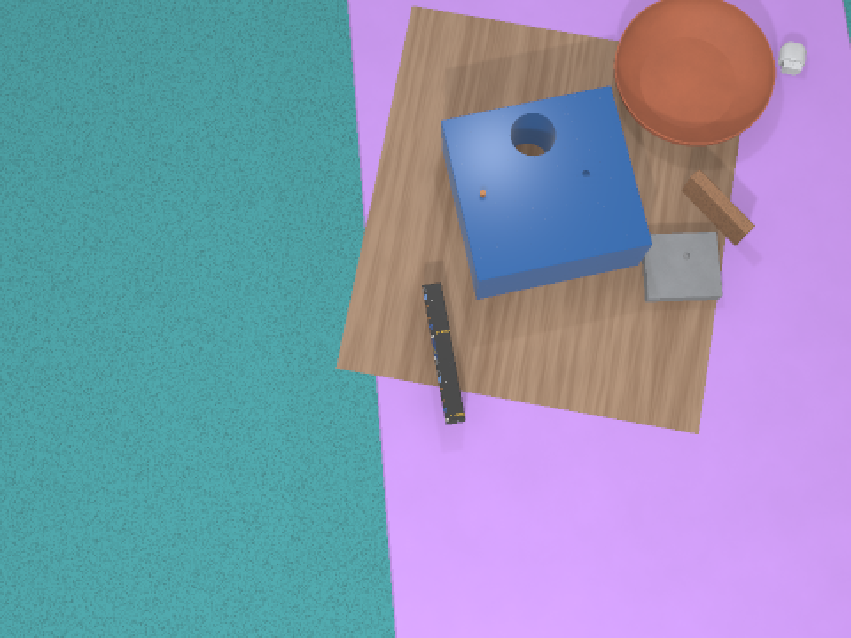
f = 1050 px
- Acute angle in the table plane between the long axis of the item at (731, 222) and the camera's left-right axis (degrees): 49
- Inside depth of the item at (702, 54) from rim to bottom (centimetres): 3.2
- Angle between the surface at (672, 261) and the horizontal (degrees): 1
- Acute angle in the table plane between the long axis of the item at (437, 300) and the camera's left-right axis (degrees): 81
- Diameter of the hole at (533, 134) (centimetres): 4.3
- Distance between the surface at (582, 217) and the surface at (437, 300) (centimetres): 15.8
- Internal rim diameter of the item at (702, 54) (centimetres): 15.7
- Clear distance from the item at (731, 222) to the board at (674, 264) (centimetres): 0.9
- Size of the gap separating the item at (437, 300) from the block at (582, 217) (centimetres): 3.1
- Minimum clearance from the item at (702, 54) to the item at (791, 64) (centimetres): 2.3
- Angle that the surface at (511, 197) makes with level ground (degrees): 0
